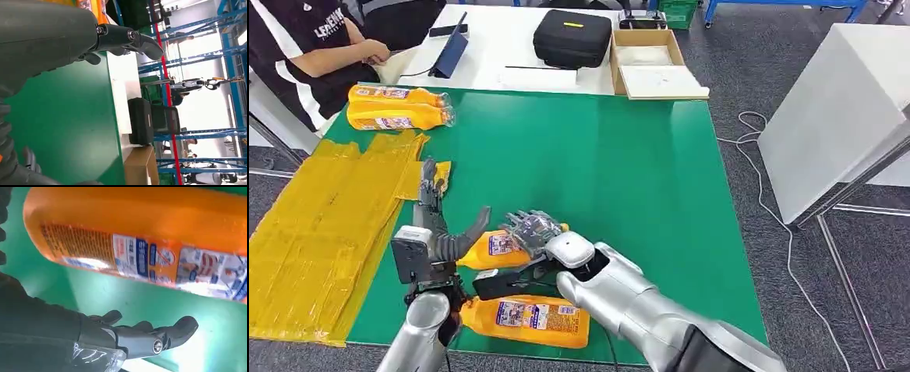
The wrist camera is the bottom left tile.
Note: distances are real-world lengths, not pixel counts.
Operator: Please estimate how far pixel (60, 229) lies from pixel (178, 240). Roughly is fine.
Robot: about 3in
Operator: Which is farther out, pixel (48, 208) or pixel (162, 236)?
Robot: pixel (48, 208)
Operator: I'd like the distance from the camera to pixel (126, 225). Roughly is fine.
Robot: about 5in
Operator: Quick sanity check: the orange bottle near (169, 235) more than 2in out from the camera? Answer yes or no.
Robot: yes
